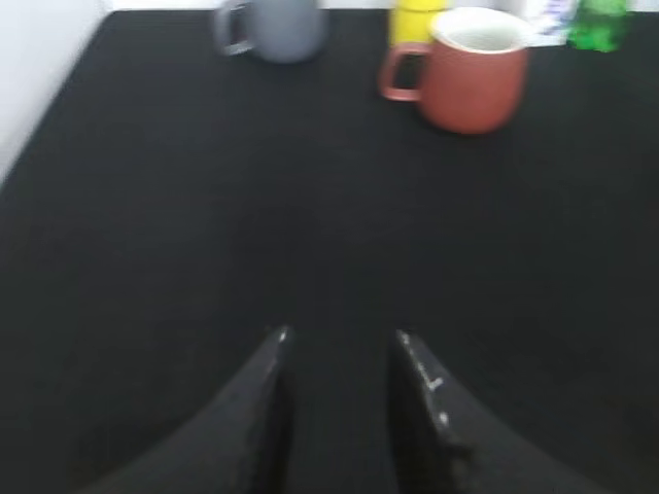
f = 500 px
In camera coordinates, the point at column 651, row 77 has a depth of 52.4 centimeters.
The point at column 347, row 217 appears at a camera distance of 37.9 centimeters.
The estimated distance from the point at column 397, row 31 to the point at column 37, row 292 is 42.7 centimeters.
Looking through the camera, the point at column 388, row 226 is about 37.3 centimeters away.
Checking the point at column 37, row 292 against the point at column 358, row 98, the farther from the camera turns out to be the point at column 358, row 98.
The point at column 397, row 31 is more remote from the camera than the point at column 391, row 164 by 12.8 centimeters.
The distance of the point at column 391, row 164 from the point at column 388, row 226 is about 7.2 centimeters.
